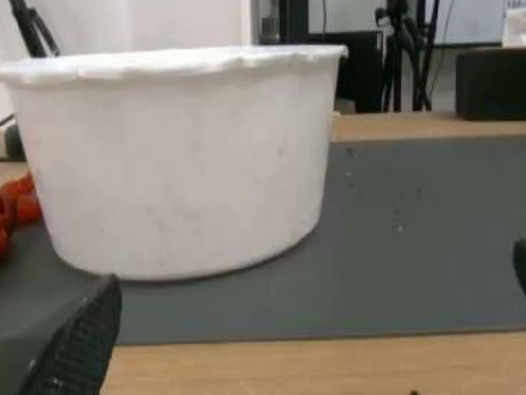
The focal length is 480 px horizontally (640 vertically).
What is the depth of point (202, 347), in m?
0.210
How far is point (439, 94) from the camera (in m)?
2.640
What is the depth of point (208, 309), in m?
0.237
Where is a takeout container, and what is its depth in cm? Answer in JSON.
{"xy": [179, 161], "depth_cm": 23.5}
